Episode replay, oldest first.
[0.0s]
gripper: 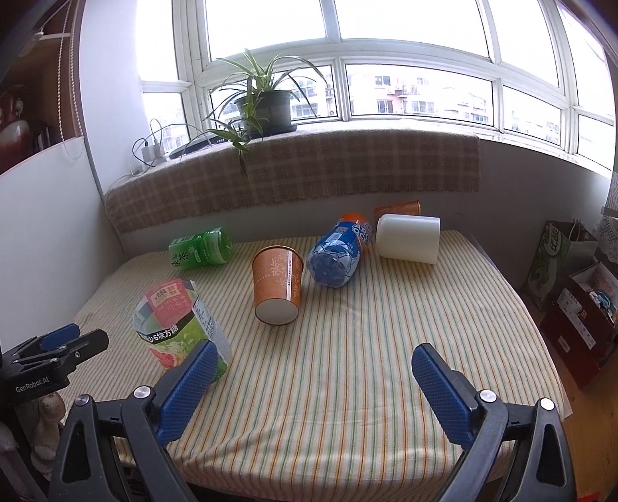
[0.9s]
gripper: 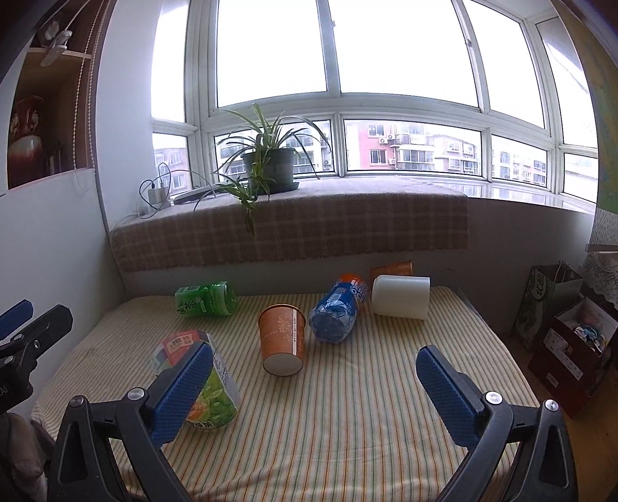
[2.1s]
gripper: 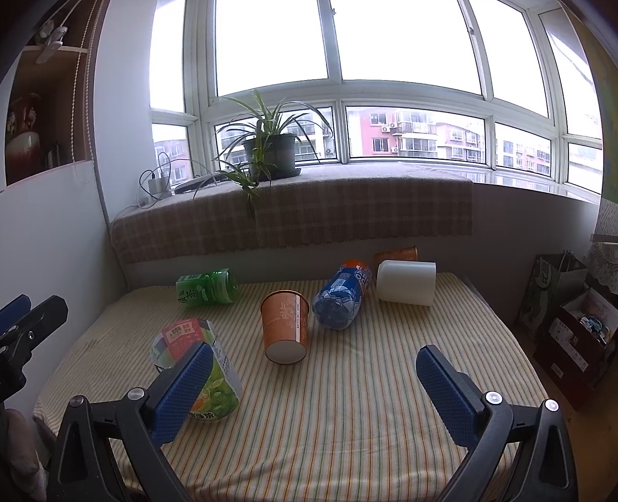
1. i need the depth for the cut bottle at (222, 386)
8.4 inches.
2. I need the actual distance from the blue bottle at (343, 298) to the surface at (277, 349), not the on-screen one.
4.6 inches.
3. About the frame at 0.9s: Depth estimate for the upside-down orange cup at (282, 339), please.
11.6 inches.
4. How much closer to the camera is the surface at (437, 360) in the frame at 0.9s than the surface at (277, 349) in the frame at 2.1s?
7.8 inches.
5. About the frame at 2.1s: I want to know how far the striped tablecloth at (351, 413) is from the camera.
8.6 inches.
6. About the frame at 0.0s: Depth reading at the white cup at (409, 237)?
13.4 inches.
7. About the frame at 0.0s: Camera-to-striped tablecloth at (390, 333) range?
10.2 inches.
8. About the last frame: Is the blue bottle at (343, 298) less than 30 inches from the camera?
Yes.
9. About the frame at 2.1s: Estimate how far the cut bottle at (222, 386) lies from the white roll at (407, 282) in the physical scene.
11.9 inches.
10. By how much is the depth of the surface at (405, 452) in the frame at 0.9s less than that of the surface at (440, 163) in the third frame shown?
38.9 inches.
